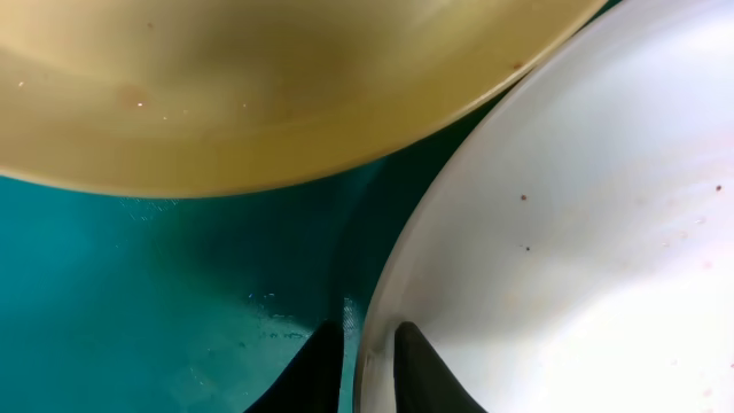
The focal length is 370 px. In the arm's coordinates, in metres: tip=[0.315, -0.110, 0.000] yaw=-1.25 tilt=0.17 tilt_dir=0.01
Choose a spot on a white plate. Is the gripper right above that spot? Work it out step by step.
White plate: at (577, 326)
Where the gripper would land: (365, 337)
Error right in the image ≈ 0.059 m
Error up in the image ≈ -0.002 m
Image right, in the arm's axes = (cos(yaw), sin(yaw)) = (cos(-1.25), sin(-1.25)) = (0.315, -0.949)
Image up, in the arm's axes = (-sin(yaw), cos(yaw)) = (0.949, 0.315)
Move = error right × image right + error up × image up = 0.059 × (0.315, -0.949) + (-0.002) × (0.949, 0.315) = (0.017, -0.057) m
New position = tip + move = (0.315, -0.110) + (0.017, -0.057) = (0.332, -0.167) m
Length of the move = √(0.017² + (-0.057)²) = 0.059 m
Lined up (within 0.02 m)? 0.059 ≥ 0.02, so no
